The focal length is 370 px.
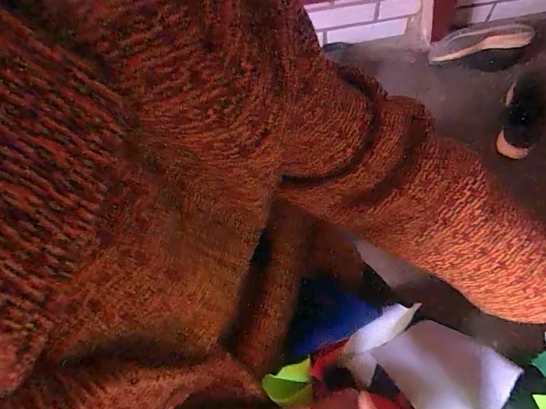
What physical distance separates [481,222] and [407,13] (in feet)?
2.977

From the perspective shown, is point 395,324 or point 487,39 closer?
point 395,324

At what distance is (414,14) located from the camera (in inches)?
38.44

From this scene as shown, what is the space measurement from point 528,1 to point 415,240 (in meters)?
1.099

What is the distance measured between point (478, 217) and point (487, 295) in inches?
3.27

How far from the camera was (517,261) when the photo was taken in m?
0.277

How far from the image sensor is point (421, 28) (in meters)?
1.009

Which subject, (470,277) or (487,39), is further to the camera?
(487,39)

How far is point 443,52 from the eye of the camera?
1002 mm

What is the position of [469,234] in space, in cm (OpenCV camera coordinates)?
(15.5, 2.4, 27.8)

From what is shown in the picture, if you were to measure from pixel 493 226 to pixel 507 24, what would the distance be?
0.957 meters

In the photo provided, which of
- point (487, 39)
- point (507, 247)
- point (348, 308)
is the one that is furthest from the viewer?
point (487, 39)

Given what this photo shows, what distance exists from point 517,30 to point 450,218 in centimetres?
95.3

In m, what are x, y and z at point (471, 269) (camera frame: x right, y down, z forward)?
(0.167, 0.055, 0.295)

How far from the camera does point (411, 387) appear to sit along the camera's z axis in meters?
0.382

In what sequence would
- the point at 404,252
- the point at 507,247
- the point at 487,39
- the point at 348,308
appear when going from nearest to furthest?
the point at 507,247 < the point at 404,252 < the point at 348,308 < the point at 487,39

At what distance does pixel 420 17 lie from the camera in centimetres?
98.3

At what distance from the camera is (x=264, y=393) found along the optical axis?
1.162 ft

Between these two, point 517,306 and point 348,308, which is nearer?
point 517,306

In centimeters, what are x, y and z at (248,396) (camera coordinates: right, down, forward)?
(-2.1, 17.7, 34.6)

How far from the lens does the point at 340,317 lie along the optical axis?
1.228ft

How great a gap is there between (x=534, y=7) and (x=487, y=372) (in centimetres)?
110.9

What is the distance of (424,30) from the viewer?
1005 mm
